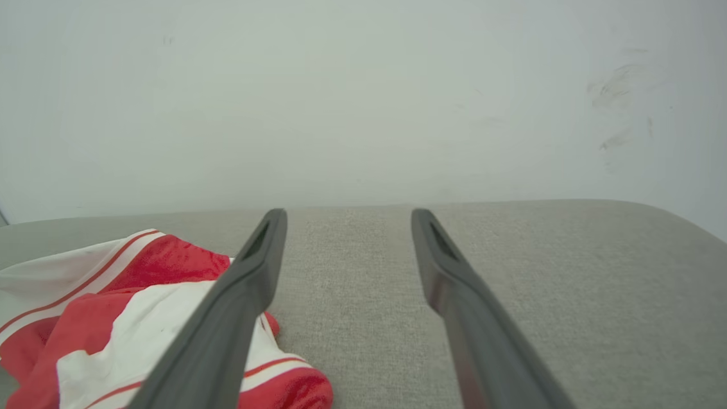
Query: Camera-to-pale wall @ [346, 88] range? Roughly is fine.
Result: 21 in
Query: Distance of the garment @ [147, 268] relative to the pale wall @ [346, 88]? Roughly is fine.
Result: 16 in
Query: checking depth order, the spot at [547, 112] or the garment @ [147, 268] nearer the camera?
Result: the garment @ [147, 268]
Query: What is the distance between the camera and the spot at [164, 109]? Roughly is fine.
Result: 22 in
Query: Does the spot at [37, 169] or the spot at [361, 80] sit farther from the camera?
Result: the spot at [37, 169]
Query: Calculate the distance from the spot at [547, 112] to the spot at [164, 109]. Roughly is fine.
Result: 27 in
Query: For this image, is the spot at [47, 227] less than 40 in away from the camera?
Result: yes
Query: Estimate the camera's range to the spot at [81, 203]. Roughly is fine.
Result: 27 in
